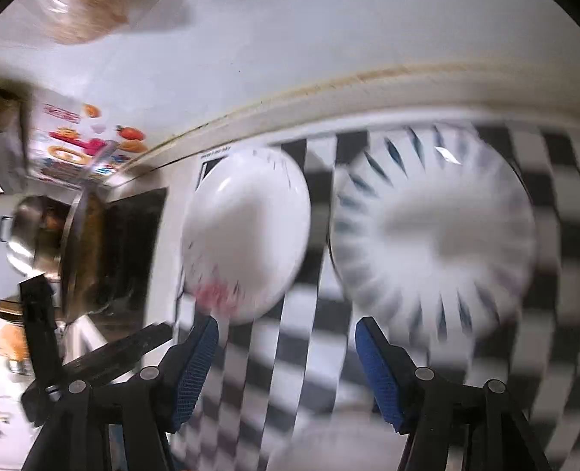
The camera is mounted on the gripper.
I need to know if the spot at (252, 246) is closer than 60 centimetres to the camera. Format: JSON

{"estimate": true}

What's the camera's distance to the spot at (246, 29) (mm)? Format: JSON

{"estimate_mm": 138}

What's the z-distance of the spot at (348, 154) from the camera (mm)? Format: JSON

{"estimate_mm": 252}

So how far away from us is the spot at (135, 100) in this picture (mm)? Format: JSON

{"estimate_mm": 224}

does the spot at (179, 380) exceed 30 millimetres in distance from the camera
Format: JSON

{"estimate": true}

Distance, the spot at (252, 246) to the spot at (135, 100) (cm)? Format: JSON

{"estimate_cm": 21.5}

